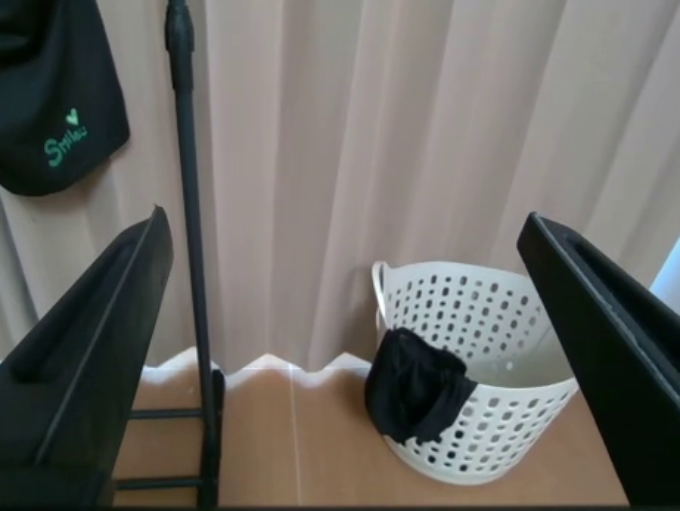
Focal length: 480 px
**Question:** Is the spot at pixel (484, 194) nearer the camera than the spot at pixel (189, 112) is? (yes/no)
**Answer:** no

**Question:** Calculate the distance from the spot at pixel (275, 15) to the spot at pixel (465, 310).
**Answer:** 77.7cm

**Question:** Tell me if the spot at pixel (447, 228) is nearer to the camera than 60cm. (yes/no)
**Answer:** no

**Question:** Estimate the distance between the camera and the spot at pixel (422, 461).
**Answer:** 98.1cm

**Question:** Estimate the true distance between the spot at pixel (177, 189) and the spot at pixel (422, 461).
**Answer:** 74.1cm

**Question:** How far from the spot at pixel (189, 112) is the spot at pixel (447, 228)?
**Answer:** 62.9cm

